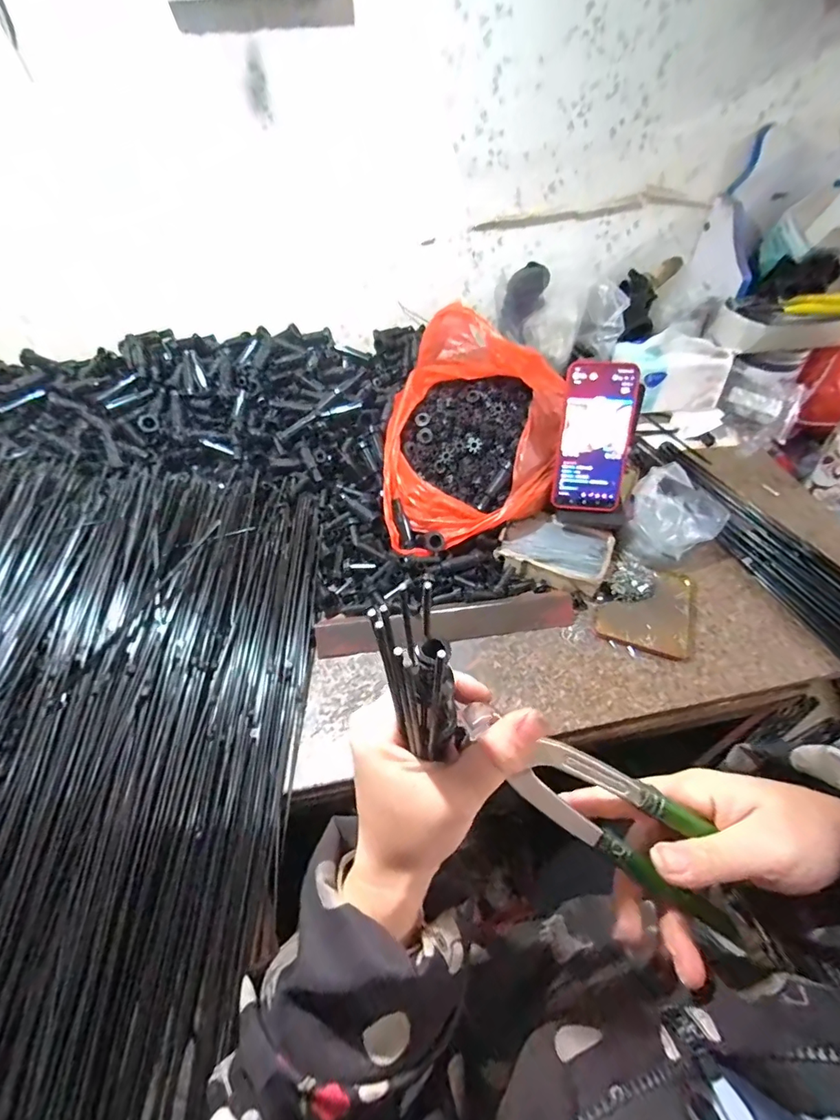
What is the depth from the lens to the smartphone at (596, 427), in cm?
54.0
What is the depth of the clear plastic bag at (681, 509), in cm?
57.4
